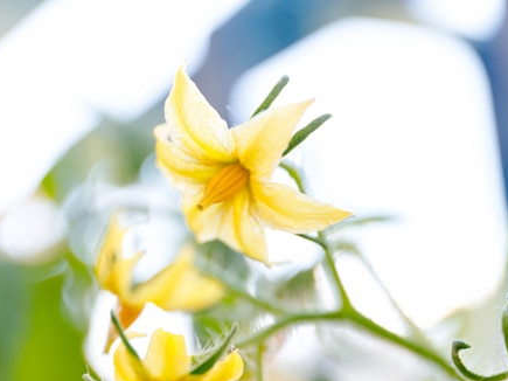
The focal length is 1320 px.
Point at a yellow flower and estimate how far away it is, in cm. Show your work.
Pixel: (234, 172)
Edges: (166, 99), (294, 233)
Apparent size = sqrt((294 - 166)^2 + (233 - 99)^2) = 185 px
Actual size ≈ 2.1 cm
Distance = focal length * actual size / apparent size = 1320 * 2.1 / 185 = 15.0 cm
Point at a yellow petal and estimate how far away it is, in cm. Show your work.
Pixel: (292, 209)
Edges: (254, 199), (350, 215)
Apparent size = sqrt((350 - 254)^2 + (215 - 199)^2) = 97 px
Actual size ≈ 1.1 cm
Distance = focal length * actual size / apparent size = 1320 * 1.1 / 97 = 15.0 cm
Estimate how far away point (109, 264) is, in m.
0.175
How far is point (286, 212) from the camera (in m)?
0.146
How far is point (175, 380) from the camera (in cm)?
14.7
